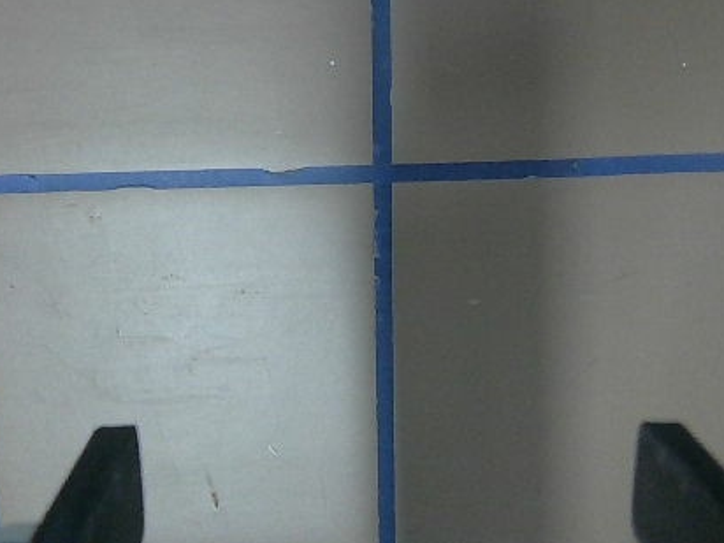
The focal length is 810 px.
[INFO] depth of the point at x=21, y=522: 48 cm
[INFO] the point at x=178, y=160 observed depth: 43 cm
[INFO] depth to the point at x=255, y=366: 46 cm
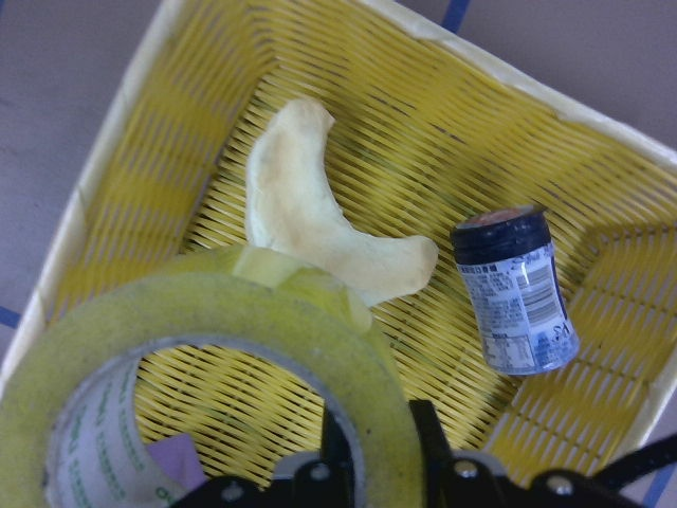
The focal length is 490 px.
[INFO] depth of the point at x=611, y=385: 25 cm
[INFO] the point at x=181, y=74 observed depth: 23 cm
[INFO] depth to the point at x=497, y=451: 29 cm
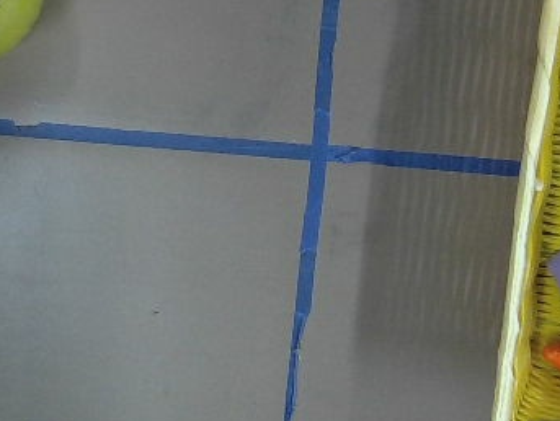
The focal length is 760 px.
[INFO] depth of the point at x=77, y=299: 48 cm
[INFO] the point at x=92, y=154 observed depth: 47 cm
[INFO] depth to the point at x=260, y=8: 46 cm
